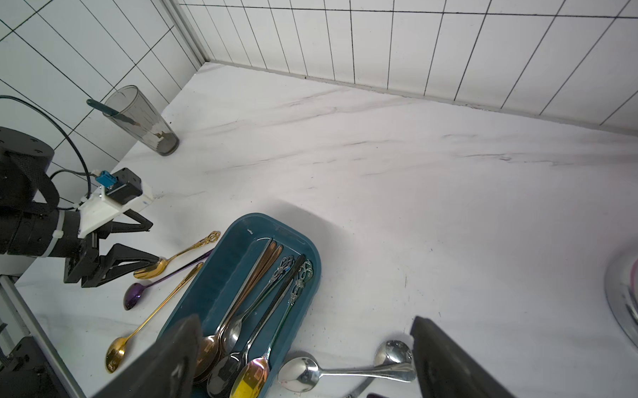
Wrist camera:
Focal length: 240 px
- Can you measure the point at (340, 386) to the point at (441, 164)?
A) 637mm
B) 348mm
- B
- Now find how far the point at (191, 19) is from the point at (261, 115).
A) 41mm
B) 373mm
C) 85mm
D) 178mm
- B
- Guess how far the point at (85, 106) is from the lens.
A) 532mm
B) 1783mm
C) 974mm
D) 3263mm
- A
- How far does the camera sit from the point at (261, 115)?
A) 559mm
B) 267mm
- A
